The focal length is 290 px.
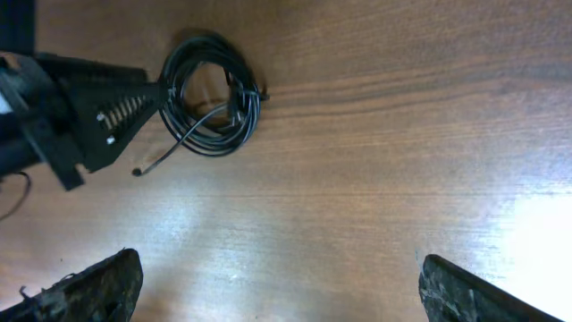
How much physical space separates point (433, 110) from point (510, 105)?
0.153 ft

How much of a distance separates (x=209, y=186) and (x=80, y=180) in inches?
5.29

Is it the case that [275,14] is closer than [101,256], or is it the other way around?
[275,14]

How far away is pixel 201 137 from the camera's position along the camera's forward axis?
29.5 cm

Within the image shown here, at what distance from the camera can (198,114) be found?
11.57 inches

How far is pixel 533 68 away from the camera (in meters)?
0.182

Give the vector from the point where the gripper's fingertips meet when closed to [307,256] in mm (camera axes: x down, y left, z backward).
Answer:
(63, -25, -201)

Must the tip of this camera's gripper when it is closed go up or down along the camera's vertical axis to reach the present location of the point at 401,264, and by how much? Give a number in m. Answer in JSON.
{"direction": "down", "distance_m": 0.058}

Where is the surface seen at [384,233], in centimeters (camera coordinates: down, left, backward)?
(6.5, -9.0, -25.6)

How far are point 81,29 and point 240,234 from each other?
0.291 metres

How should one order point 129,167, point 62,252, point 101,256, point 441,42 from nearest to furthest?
1. point 441,42
2. point 129,167
3. point 101,256
4. point 62,252

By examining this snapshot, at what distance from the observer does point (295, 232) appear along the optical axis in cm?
29.3

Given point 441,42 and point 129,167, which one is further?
point 129,167

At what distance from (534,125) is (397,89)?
90 millimetres

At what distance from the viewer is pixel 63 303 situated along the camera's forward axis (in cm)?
6.2

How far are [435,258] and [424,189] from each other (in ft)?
0.515

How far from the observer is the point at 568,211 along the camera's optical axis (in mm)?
197

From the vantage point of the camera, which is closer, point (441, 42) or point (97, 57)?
point (441, 42)

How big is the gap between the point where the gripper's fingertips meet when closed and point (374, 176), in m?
0.168

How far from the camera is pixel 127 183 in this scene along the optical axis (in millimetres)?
373

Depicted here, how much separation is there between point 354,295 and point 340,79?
209 millimetres

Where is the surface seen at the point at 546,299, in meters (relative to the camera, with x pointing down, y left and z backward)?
(0.106, -0.201, -0.220)

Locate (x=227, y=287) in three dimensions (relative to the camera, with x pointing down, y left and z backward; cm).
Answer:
(15.8, 7.0, -36.0)

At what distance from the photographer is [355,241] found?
10.60 inches

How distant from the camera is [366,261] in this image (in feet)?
0.889

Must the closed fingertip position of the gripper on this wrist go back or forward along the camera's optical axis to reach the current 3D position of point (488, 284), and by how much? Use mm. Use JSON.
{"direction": "back", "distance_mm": 24}

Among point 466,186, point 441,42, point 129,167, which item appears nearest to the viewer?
point 441,42
